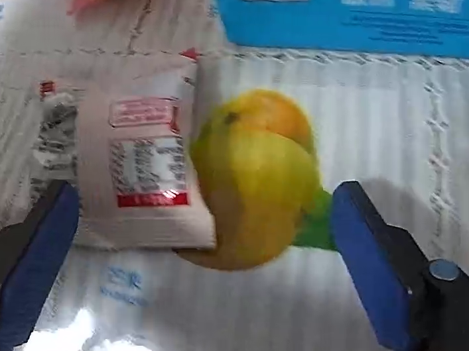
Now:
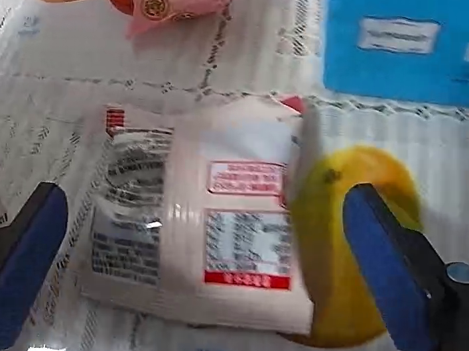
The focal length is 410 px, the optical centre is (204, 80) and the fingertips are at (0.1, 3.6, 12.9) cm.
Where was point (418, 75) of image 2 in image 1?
[306, 22]
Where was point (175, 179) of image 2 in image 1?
[88, 123]
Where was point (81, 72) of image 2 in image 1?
[34, 47]
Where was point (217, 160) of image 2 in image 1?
[117, 101]
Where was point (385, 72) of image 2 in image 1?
[275, 22]
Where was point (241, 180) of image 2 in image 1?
[137, 114]
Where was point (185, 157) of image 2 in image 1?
[97, 104]
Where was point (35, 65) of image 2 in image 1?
out of view
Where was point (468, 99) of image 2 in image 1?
[366, 44]
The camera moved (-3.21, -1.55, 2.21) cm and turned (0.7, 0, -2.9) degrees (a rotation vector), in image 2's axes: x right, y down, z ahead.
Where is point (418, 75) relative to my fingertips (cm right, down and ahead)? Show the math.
Match in image 1: (306, 22)
Lens distortion: too large to triangulate
Depth ≈ 12.0 cm
Right of the camera ≈ 6.9 cm
Down from the camera ≈ -0.2 cm
From the fingertips = (right, down, depth) - fingertips = (6.9, -0.2, 12.0) - (0.1, 3.6, 12.9) = (6.8, -3.8, -0.9) cm
Is that point where the fingertips would close? no
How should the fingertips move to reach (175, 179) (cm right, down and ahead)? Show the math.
Match in image 1: (88, 123)
Lens distortion: small
Corrected for the turn = (88, 123) rotated by (-0.7, 0, 2.9) degrees = (86, 122)
Disparity in x = 86 - 175 = -89 px
Pixels from centre = 86 - 204 = -118 px
Depth = (focal length × move right - pixels from centre × move ahead) / disparity = (410 × (-3.21) - (-118) × 2.21) / (-89) = (-1316.1 - (-260.78)) / (-89) = -1055.32 / (-89) = 11.9 cm
Right of the camera = (x - centre x) × depth / focal length = (175 - 204) × 11.9 / 410 = -0.8 cm
Down from the camera = (y - centre y) × depth / focal length = (179 - 80) × 11.9 / 410 = 2.9 cm
From the fingertips = (right, down, depth) - fingertips = (-0.8, 2.9, 11.9) - (0.1, 3.6, 12.9) = (-0.9, -0.7, -1.0) cm
Is that point where the fingertips would close? yes
